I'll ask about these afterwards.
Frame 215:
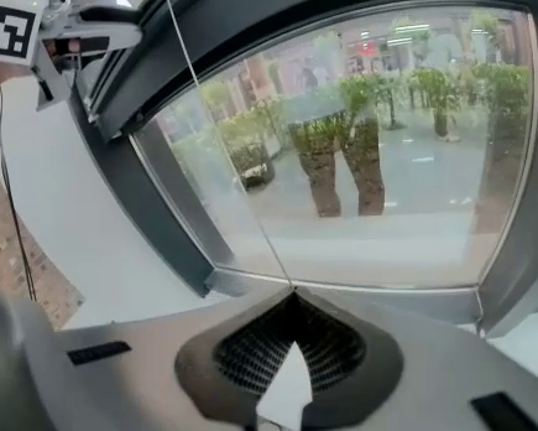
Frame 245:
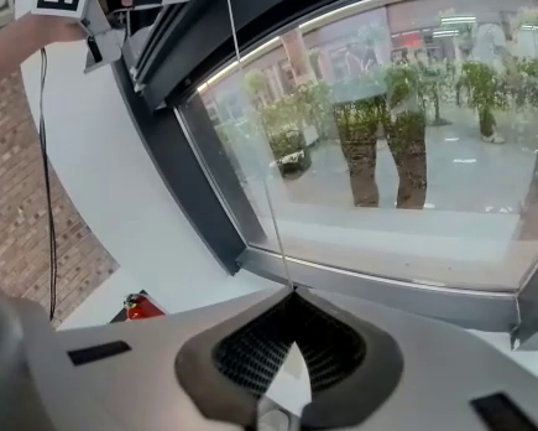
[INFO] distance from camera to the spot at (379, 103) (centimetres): 23.8
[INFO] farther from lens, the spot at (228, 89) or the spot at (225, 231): spot at (225, 231)
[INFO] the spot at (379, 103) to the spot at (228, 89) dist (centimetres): 33.7
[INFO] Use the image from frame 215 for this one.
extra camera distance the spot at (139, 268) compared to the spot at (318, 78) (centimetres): 31.1
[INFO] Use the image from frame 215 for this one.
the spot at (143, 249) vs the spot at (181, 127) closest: spot at (181, 127)
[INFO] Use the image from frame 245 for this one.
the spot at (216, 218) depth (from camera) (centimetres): 65.2
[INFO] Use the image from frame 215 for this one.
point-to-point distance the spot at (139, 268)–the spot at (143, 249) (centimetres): 6.2
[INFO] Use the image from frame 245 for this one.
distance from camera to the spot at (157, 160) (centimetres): 49.6
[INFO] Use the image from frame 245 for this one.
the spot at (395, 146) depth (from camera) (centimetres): 26.7
